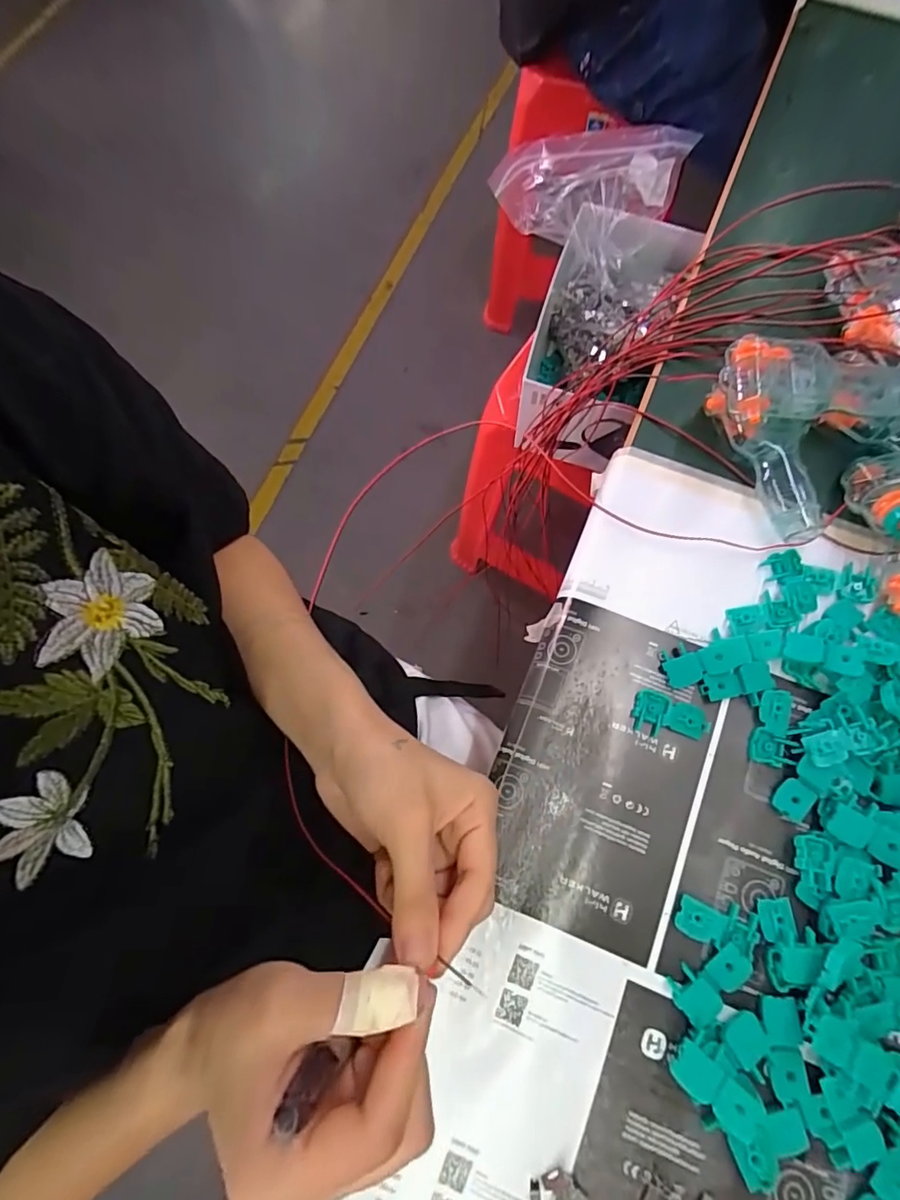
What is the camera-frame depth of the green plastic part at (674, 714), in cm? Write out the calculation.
Edge pixels: (632, 705), (707, 732)
Actual span across the view: about 4.8 cm
Apparent span = sqrt((707 - 632)^2 + (732 - 705)^2) = 80 px
Focal length: about 540 px
Distance = focal length * actual span / apparent span = 540 * 4.8 / 80 = 32.4 cm
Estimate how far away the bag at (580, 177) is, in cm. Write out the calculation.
Edge pixels: (490, 190), (698, 138)
Actual span across the view: about 21.1 cm
Apparent span = sqrt((698 - 490)^2 + (190 - 138)^2) = 214 px
Distance = focal length * actual span / apparent span = 540 * 21.1 / 214 = 53.2 cm
